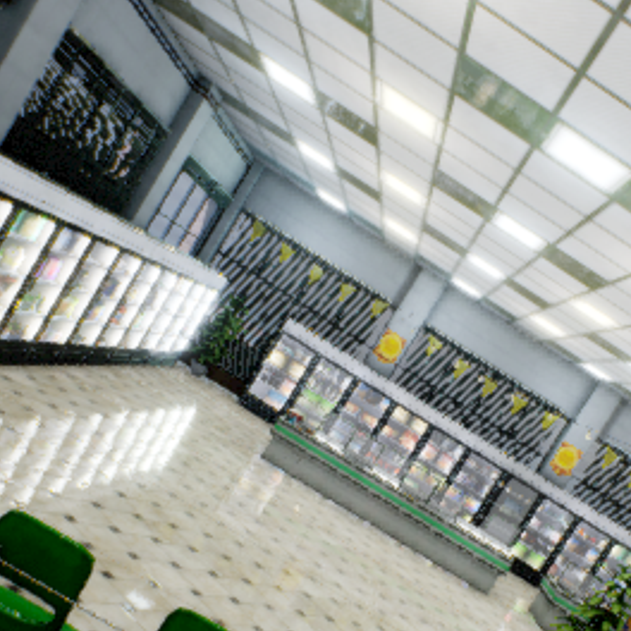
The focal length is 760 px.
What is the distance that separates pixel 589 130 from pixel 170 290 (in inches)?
386

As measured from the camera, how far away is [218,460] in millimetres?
11700

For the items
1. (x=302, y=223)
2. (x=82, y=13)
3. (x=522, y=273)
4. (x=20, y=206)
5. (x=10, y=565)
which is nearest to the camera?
(x=10, y=565)

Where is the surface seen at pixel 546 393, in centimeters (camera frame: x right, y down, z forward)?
(573, 196, 1822)

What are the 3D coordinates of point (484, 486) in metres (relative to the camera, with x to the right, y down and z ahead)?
(3.98, 4.04, 17.17)

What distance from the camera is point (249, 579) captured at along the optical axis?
7563 millimetres

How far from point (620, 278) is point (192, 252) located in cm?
1183

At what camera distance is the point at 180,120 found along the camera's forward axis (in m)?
14.0

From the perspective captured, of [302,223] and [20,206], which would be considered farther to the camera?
[302,223]

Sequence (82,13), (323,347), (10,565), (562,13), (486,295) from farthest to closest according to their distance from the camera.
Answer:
(323,347), (486,295), (82,13), (562,13), (10,565)

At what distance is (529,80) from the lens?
6100mm

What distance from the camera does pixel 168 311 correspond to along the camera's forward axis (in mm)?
15587

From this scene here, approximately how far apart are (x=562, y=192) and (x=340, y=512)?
7.18 meters

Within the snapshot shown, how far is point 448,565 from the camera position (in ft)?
43.1

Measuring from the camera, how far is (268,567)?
323 inches

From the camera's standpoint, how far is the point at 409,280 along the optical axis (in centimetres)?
1876

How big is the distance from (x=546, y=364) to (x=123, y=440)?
11.6 metres

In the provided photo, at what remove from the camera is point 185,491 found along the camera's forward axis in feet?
30.4

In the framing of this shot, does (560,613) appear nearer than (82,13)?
No

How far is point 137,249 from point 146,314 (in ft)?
9.33

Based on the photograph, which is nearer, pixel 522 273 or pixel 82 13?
pixel 82 13

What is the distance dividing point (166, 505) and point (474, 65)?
5.37m

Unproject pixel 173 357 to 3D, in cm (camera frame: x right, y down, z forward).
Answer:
(-301, 106, 1744)
